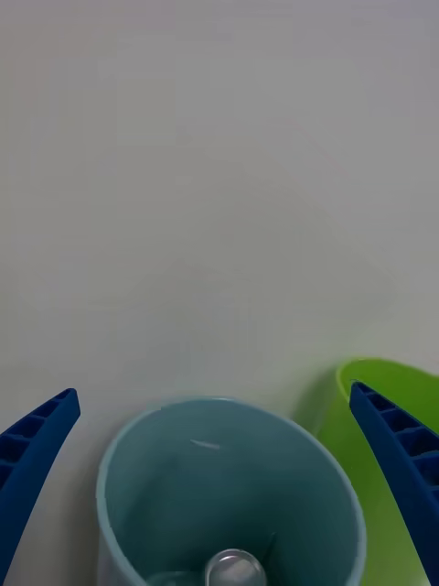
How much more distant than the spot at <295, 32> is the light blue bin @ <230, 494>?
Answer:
9.1cm
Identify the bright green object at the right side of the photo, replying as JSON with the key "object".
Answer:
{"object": "plastic cup or bin"}
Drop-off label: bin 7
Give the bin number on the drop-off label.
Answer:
Bin 7
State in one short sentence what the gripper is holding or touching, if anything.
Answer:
The gripper isn't holding anything.
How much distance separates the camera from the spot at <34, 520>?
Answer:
27.5cm
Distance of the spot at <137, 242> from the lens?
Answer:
22.8cm
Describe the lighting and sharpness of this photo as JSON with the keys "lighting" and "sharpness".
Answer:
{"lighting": "dim and even", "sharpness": "somewhat soft"}
